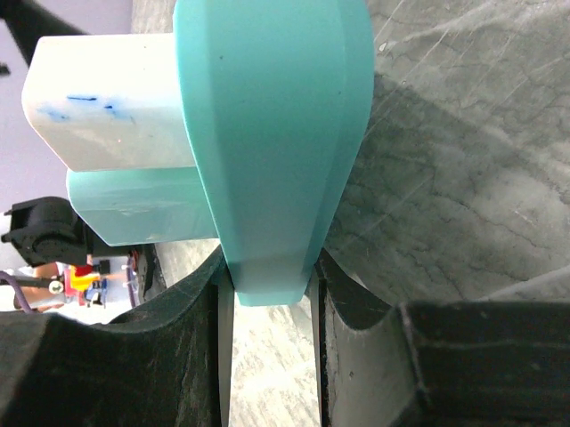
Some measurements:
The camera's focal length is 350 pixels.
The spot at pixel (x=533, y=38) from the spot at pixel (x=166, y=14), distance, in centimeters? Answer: Approximately 41.1 centimetres.
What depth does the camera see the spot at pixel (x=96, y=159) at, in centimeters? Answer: It's about 8.5 centimetres away.
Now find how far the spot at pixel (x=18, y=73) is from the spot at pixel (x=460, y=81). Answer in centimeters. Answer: Around 71.5 centimetres, point to point.
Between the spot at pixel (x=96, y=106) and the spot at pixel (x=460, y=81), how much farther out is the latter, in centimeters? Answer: Just about 3.6 centimetres.
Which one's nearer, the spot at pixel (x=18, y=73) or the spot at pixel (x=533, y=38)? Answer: Should be the spot at pixel (x=533, y=38).
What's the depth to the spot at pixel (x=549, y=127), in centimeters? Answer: Around 9.0 centimetres.
